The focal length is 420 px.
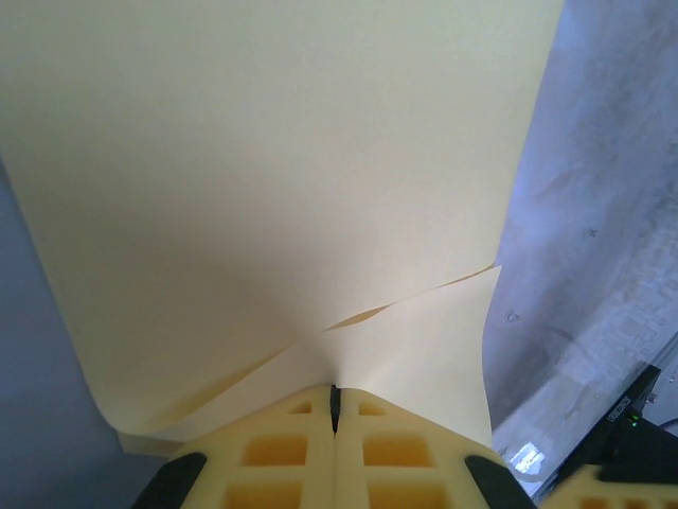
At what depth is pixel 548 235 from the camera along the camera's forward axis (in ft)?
0.458

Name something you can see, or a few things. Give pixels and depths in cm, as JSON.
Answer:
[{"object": "paper", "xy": [275, 159], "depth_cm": 6.4}]

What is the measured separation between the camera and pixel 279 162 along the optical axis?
0.212 ft

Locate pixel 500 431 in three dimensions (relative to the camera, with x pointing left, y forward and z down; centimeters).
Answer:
(-7.6, 18.7, 7.8)

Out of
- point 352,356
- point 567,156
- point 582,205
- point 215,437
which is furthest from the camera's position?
point 582,205

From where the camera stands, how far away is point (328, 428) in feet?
0.234

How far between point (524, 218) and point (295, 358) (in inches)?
3.27

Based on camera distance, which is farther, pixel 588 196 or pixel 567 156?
pixel 588 196

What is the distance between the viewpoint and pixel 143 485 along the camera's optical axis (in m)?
0.071

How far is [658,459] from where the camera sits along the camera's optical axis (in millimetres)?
349

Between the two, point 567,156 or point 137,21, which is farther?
point 567,156

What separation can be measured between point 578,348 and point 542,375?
0.128 ft

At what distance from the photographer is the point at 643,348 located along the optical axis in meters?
0.357

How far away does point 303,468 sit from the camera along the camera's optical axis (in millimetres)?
61

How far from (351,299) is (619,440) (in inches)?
15.94

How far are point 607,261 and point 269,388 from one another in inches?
7.13

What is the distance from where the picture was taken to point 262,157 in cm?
6.2

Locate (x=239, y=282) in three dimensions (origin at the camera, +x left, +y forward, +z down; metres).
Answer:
(0.015, 0.068, 0.004)
